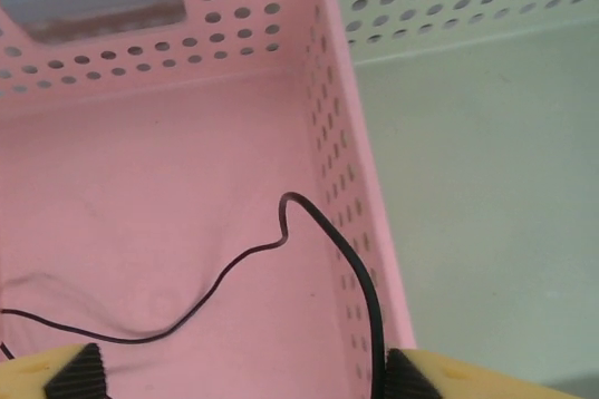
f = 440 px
Query: After going 6.8 inches forward, am I still short of the pink basket at column 354, row 169?
[a] Yes
[b] No
Result: [b] No
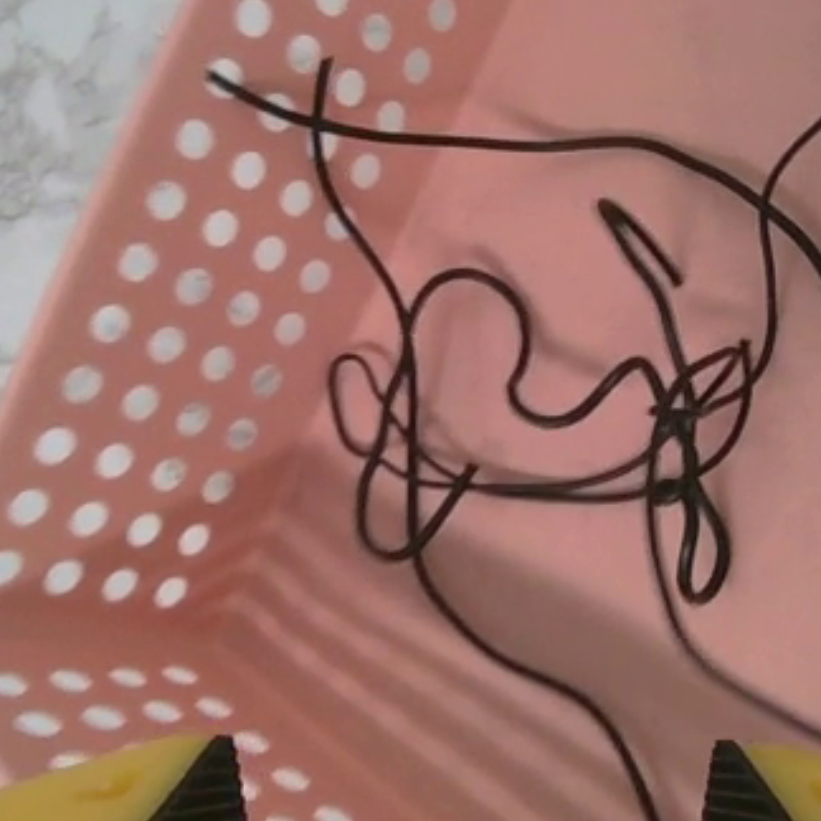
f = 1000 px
Query: After going 6.8 inches forward, am I still short of the pink basket at column 115, row 444?
[a] No
[b] Yes
Result: [a] No
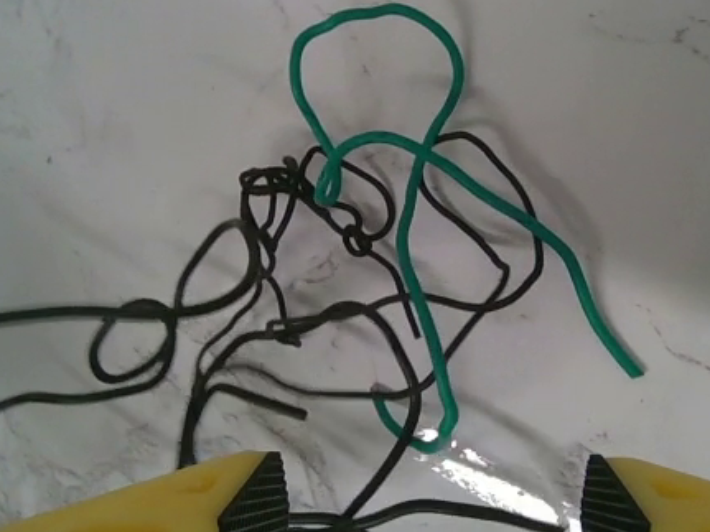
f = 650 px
Query: After going 3 inches forward, am I still short of the small bright glare at column 506, row 493?
[a] Yes
[b] No
Result: [b] No
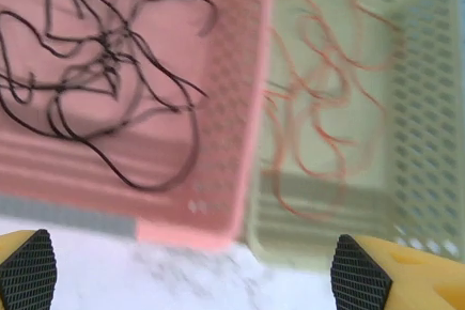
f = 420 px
Query: After going 5.1 inches forward, am I still short of the green basket at column 444, row 84?
[a] Yes
[b] No
Result: [a] Yes
